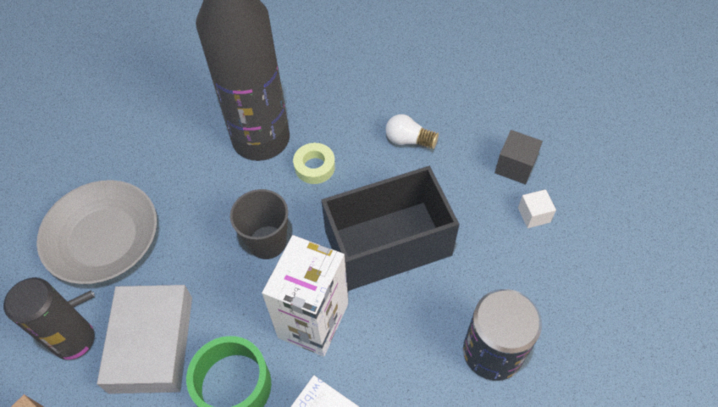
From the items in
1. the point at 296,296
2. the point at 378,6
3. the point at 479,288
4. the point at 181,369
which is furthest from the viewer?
the point at 378,6

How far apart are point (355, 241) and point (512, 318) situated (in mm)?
256

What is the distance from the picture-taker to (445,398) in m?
0.79

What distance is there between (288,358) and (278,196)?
0.20 meters

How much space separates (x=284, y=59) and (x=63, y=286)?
47.9cm

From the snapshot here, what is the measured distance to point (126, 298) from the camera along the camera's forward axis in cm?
81.4

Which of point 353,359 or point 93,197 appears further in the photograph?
point 93,197

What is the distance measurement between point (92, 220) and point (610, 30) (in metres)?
0.86

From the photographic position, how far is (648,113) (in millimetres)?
1001

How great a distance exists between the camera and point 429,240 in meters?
0.82

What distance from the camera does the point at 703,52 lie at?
41.86 inches

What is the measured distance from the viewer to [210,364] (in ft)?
2.63

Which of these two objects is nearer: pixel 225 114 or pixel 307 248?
pixel 307 248

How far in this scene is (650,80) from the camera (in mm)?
1034

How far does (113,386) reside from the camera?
2.519 feet

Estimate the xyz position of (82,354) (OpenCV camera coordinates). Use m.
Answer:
(-0.341, 0.186, 0.815)

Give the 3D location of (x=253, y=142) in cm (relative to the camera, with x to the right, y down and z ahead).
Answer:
(-14.8, -8.6, 92.9)
